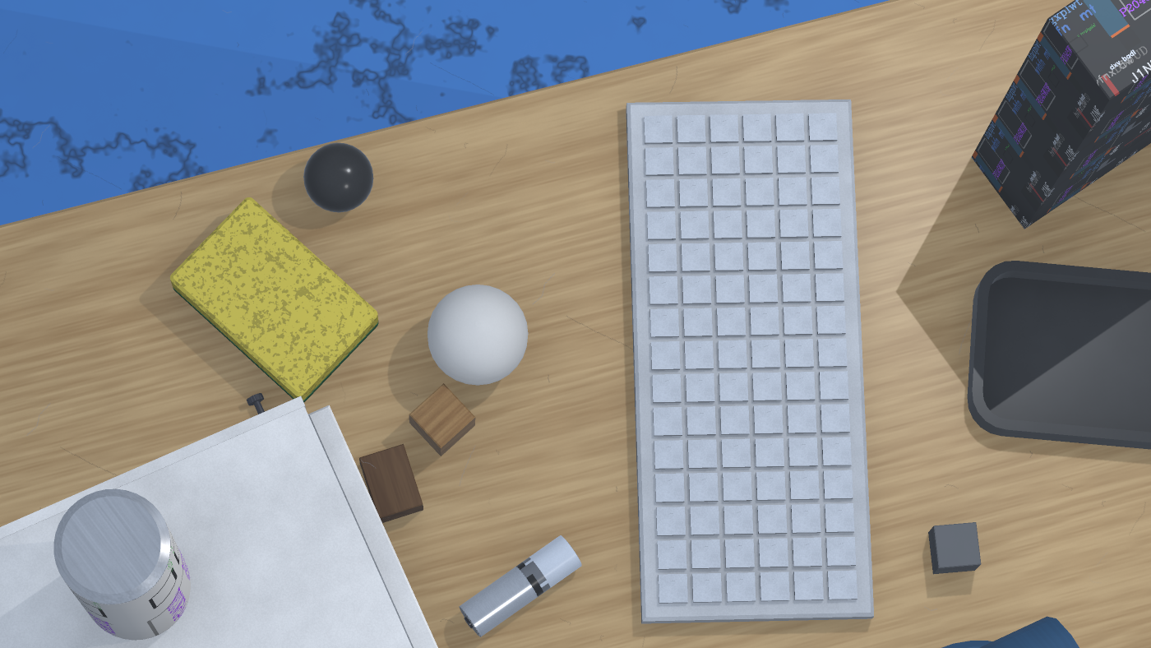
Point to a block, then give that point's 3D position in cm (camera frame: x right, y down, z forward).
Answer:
(391, 483), at (-10.3, 8.9, 194.3)

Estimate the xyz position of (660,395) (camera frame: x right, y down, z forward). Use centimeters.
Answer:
(4.8, 4.1, 196.2)

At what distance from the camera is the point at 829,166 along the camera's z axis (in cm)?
199.5

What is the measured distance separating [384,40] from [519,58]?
11.2 centimetres

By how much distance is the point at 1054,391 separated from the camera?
1.985m

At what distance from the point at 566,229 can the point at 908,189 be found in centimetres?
19.9

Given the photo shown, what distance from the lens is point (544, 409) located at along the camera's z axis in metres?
1.975

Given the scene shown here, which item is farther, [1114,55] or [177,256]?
[177,256]

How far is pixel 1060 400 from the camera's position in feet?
6.508

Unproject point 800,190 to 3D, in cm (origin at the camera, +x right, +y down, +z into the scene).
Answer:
(12.9, -7.7, 199.1)

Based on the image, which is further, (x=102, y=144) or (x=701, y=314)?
(x=102, y=144)

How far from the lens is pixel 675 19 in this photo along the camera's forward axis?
2.880 m

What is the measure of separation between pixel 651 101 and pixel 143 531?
0.549 m

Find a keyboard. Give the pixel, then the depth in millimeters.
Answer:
(747, 362), 1971 millimeters

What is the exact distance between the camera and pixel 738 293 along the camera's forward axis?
1976mm

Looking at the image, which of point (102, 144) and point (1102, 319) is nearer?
point (1102, 319)

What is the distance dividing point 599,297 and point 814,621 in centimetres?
22.2

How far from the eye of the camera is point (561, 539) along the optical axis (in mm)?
1941

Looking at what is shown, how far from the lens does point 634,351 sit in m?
1.972
